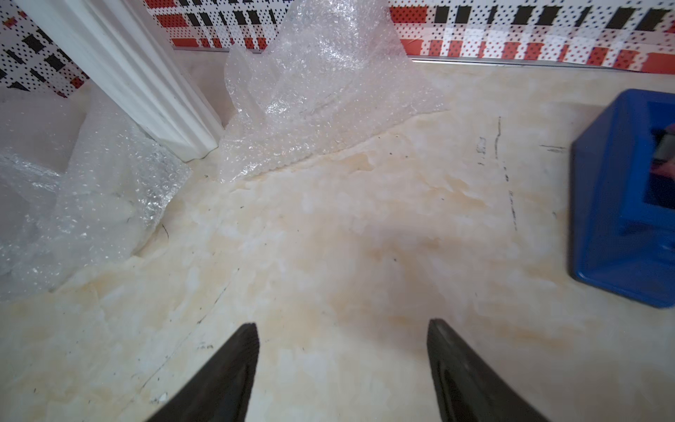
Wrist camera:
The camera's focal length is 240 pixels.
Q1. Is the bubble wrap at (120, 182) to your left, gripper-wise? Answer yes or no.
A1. yes

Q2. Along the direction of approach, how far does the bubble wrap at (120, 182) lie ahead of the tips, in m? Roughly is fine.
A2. 0.18 m

